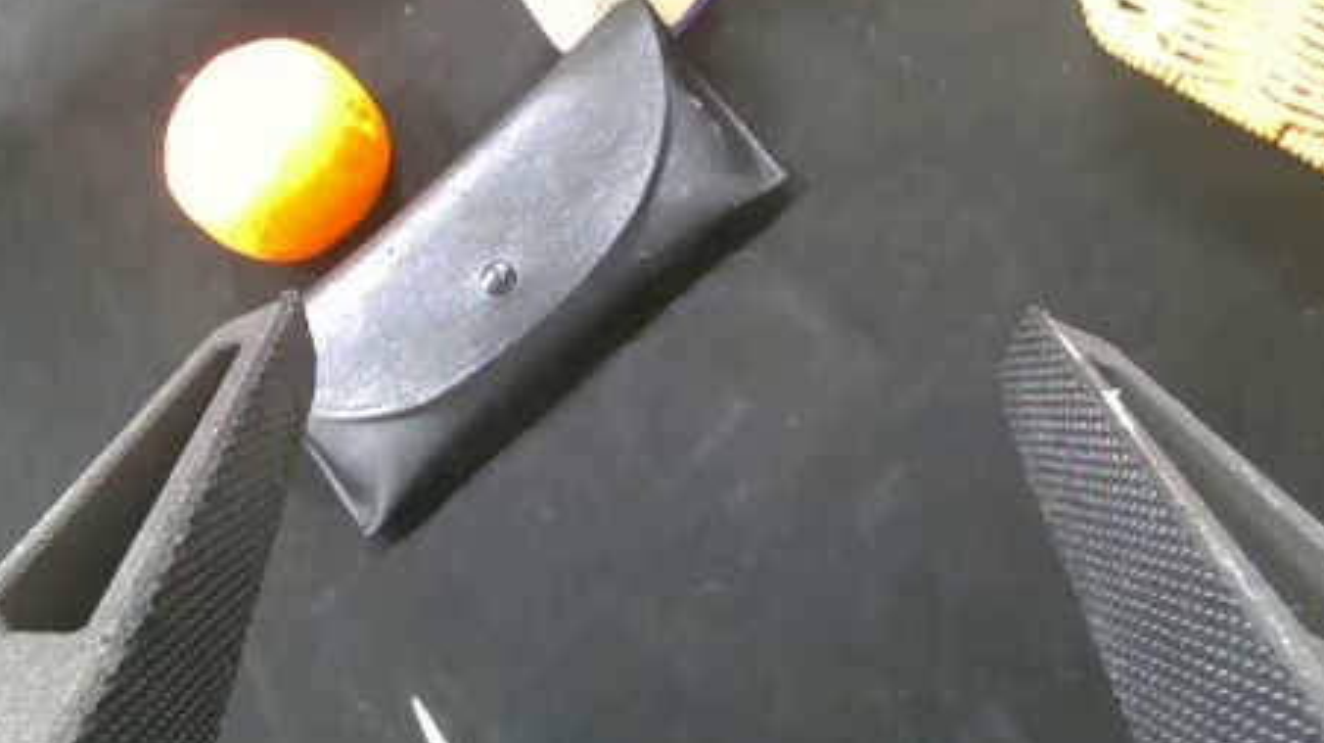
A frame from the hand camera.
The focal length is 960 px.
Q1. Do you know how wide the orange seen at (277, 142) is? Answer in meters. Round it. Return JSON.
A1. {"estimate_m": 0.07}

